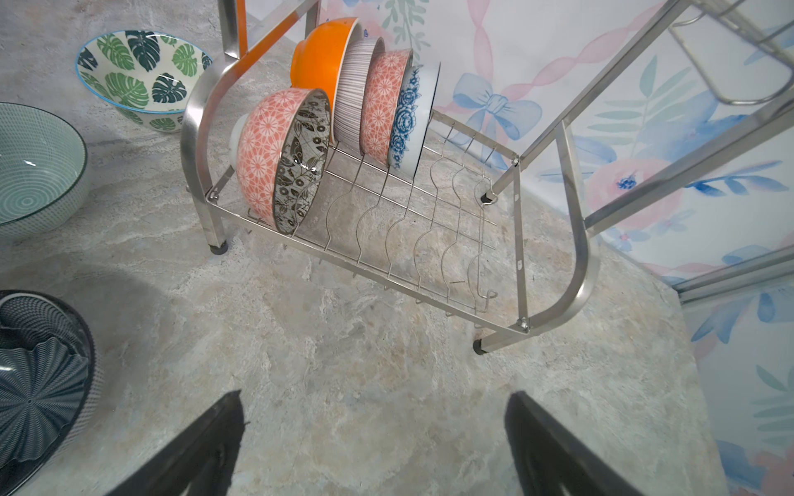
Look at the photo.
Query: Tell me: which way should the gripper move sideways to line up with the blue-white floral bowl at pixel (420, 79), left or right?
Result: Right
Query: Which way do you shift the gripper sideways to narrow the gap between it and the orange bowl at pixel (318, 56)?
Result: Left
Query: Would the fingertips end up beyond the blue-white floral bowl at pixel (420, 79) if the gripper moved forward exactly 600 millimetres?
Result: Yes
